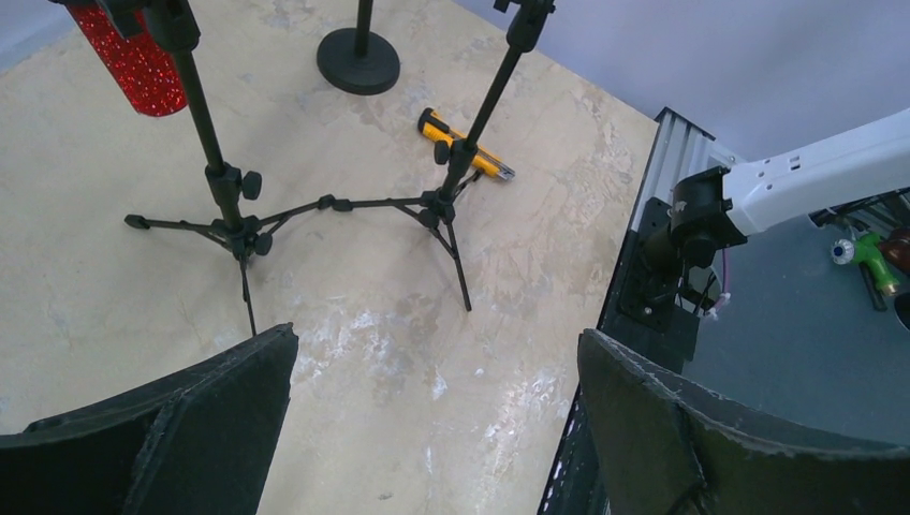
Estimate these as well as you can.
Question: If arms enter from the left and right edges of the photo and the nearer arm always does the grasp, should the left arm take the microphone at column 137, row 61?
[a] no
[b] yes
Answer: b

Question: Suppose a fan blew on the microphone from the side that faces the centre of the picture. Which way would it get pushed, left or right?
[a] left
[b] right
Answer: a

